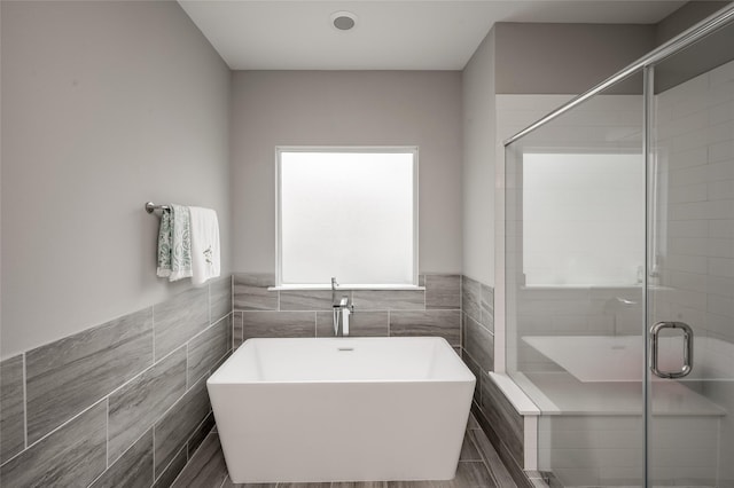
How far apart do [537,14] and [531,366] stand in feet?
6.85

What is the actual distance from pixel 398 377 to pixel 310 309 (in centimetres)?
88

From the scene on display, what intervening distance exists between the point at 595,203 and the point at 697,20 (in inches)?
61.3

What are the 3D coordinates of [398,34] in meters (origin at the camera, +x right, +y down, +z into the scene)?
(0.21, -1.38, 2.70)

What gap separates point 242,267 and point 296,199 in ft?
2.32

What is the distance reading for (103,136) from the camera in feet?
5.33

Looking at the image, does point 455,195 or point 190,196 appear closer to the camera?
point 190,196

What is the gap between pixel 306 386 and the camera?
216cm

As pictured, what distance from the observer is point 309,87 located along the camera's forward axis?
3.29 m

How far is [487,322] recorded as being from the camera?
2717mm

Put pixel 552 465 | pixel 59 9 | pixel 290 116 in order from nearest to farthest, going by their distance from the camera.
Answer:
pixel 59 9 → pixel 552 465 → pixel 290 116

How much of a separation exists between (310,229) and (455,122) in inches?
58.7

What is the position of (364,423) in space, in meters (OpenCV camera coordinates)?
(-0.02, 0.97, 2.22)

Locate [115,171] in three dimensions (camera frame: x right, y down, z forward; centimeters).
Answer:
(-105, -30, 170)

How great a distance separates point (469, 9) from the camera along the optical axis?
240 centimetres

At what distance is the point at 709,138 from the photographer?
121 centimetres

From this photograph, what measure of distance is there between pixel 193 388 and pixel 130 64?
6.05 ft

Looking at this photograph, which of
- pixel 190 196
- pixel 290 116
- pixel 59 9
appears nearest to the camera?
pixel 59 9

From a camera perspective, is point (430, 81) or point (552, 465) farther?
point (430, 81)

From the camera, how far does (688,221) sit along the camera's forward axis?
4.17ft

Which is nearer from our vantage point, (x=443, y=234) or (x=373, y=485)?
(x=373, y=485)

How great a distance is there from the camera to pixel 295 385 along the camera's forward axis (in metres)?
2.16

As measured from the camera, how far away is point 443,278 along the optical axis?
3.36 metres
